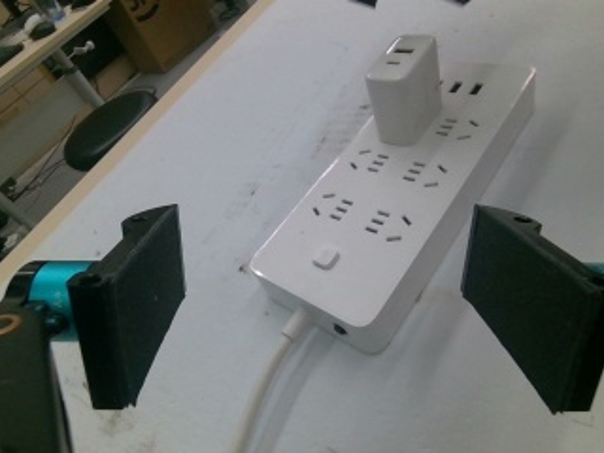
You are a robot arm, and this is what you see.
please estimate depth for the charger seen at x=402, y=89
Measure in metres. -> It's 0.235 m away.
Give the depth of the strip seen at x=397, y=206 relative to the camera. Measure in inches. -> I'd estimate 9.2 in.
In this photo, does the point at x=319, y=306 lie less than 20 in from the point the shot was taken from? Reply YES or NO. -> YES
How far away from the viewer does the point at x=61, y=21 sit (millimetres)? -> About 1316 mm from the camera.
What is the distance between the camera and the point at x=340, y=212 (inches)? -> The depth is 9.6 in.
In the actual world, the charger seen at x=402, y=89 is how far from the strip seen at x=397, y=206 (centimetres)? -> It comes to 6.7 cm.
